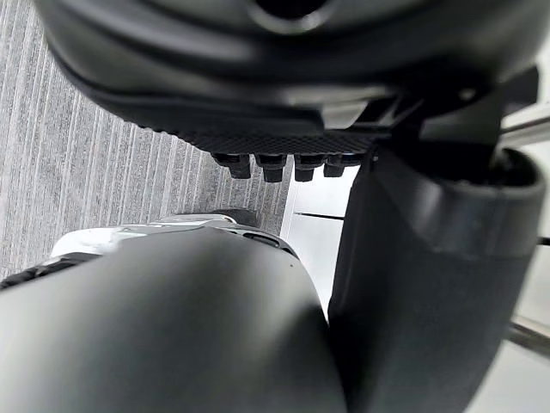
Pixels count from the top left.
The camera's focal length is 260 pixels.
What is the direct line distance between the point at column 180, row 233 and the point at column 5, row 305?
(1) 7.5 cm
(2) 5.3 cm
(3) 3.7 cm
(2) 5.3 cm
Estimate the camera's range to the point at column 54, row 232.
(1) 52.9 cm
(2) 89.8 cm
(1) 52.9 cm
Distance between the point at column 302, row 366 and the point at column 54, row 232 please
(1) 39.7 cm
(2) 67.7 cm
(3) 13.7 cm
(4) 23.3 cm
(2) 67.7 cm
